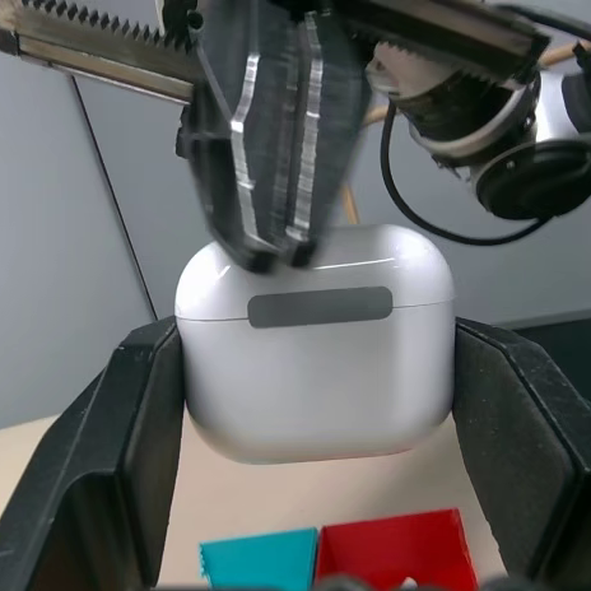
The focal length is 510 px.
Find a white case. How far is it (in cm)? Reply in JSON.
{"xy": [321, 362], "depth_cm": 8.7}
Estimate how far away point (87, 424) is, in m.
0.07
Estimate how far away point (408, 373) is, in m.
0.09
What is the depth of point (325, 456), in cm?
9.2
